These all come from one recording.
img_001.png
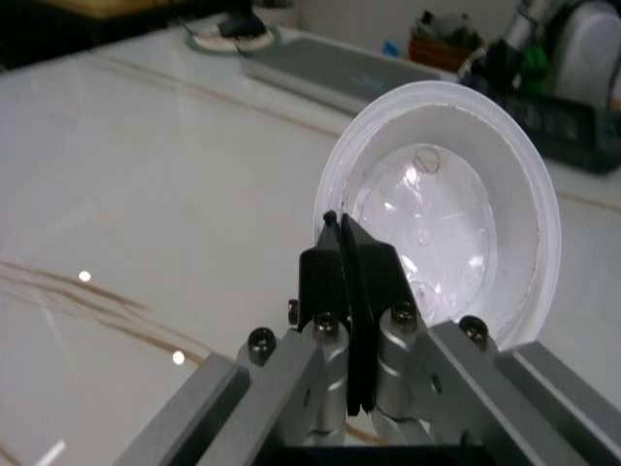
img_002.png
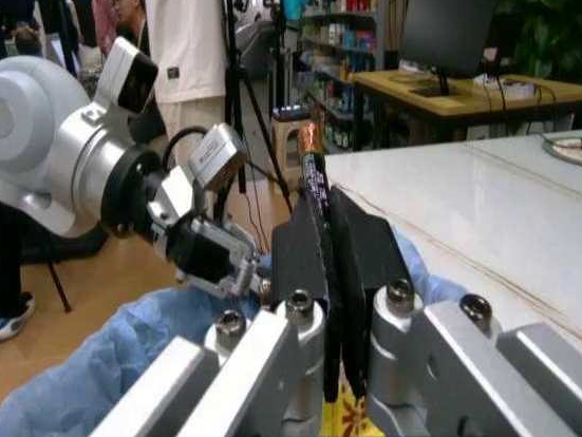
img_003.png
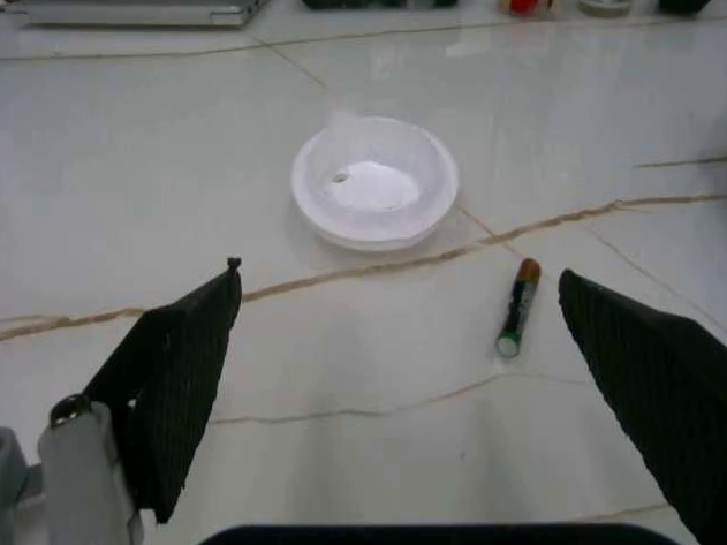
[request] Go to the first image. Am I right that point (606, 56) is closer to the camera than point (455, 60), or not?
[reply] Yes.
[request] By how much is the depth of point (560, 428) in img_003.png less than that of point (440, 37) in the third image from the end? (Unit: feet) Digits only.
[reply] 5.8
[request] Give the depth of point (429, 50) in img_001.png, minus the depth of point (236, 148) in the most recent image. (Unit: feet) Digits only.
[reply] 5.4
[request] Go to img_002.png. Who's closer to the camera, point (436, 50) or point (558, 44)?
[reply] point (436, 50)
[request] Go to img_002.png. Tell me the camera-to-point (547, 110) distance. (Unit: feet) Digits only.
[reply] 4.7
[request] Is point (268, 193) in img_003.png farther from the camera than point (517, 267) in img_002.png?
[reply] No.
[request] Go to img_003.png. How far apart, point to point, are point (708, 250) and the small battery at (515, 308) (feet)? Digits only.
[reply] 0.4
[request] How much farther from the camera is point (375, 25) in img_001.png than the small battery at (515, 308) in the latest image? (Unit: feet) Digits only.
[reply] 7.0
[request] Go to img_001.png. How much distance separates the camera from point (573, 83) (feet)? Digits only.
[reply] 2.4
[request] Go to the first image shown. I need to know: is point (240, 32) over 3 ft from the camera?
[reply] No.
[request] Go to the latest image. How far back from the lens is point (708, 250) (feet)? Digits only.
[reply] 0.7
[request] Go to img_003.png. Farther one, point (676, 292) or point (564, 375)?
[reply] point (676, 292)
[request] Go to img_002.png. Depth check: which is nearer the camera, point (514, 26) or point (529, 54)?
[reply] point (514, 26)
